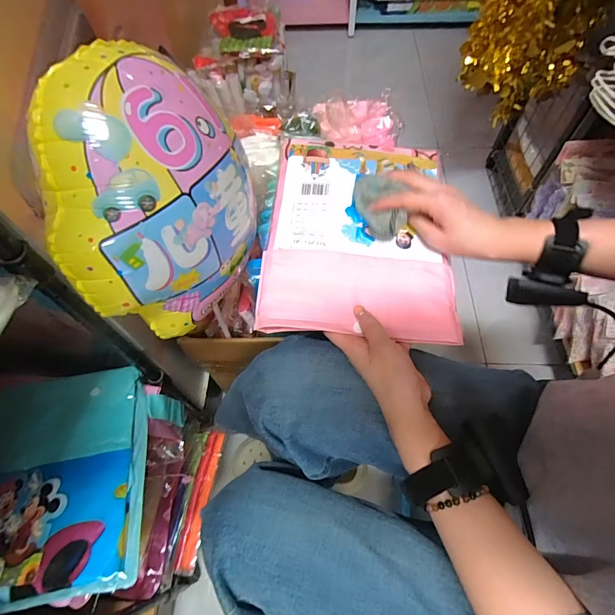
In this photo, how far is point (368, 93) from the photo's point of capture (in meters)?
2.417

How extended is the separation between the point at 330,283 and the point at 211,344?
25.8 cm

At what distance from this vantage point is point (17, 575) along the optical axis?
1.092 ft

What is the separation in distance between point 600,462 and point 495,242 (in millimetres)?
212

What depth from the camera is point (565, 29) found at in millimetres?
744

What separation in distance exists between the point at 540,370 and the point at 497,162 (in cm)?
72.8

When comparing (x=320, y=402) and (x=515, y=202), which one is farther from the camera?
(x=515, y=202)

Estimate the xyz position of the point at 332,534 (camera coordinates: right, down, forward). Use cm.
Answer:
(2.3, 20.4, 33.2)

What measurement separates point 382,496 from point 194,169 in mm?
530

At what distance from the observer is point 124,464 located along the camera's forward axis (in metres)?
0.395

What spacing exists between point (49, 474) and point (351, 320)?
1.156ft

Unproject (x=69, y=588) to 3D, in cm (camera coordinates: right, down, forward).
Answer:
(-21.3, 25.3, 33.1)

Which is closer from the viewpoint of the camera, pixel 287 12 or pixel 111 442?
pixel 111 442

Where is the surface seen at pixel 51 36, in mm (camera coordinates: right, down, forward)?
(-247, -262, 356)

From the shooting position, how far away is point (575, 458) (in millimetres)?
299

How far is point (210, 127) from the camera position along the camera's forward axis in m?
0.315

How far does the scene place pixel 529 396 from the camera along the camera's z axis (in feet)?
1.242

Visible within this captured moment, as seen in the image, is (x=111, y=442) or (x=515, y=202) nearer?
(x=111, y=442)

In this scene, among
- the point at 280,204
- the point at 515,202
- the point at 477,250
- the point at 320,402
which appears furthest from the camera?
the point at 515,202

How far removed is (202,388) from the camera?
757 millimetres

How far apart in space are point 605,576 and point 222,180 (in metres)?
0.415

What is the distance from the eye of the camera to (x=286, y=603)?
321 millimetres

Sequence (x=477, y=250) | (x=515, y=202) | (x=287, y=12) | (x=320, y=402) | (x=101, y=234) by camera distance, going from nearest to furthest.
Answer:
(x=101, y=234)
(x=320, y=402)
(x=477, y=250)
(x=515, y=202)
(x=287, y=12)
